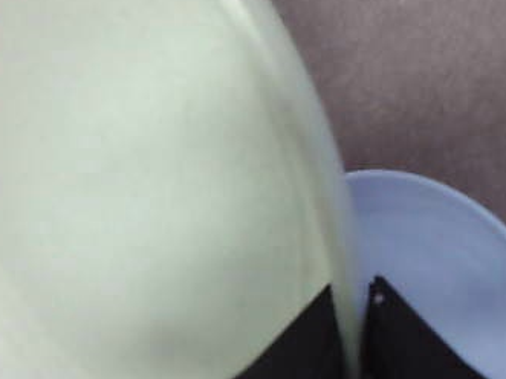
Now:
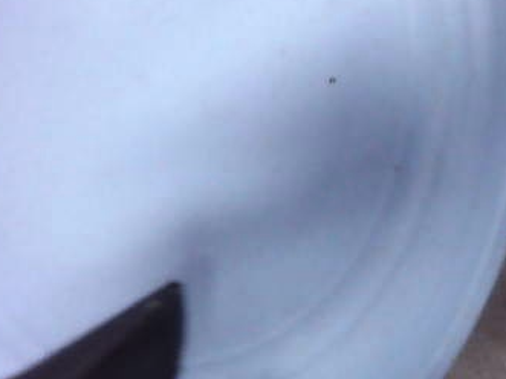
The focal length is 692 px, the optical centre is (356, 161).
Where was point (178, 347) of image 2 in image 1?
on the gripper
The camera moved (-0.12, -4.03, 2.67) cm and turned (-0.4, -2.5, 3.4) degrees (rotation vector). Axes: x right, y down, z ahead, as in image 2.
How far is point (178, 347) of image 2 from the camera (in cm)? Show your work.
In image 1: it moves with the camera, so can't triangulate
Estimated depth ≈ 12.6 cm
